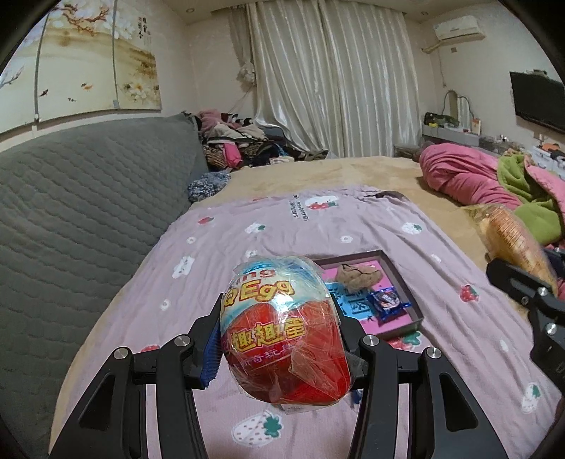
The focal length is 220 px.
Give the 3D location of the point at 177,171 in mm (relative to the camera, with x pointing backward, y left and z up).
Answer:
(-1123, 586, 410)

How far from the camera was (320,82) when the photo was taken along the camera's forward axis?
2.040 metres

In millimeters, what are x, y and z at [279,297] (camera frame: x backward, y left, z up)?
(-79, 0, -21)

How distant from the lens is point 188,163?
4.136 feet

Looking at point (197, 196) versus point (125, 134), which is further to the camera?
point (197, 196)

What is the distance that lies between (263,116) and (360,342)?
268.5 centimetres

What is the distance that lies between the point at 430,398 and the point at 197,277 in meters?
0.575

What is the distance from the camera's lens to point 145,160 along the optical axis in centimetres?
84.2

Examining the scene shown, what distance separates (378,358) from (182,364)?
2.74 inches

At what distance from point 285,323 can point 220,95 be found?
285.2 cm

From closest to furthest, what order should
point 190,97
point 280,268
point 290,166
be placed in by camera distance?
point 280,268 → point 290,166 → point 190,97

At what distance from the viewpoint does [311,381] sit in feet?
0.213

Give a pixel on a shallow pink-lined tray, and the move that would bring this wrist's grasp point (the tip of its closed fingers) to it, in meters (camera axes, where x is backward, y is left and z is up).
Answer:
(412,310), offset (-0.225, -0.264, -0.100)

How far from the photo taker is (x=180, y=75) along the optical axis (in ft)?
5.360

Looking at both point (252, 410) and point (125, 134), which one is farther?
point (125, 134)

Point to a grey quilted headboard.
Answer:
(81, 212)

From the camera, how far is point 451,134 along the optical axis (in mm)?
1807

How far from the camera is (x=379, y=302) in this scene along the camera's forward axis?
377 mm

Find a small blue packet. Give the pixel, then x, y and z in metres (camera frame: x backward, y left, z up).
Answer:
(386, 301), at (-0.373, -0.207, -0.115)

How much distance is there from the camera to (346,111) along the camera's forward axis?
2211 mm
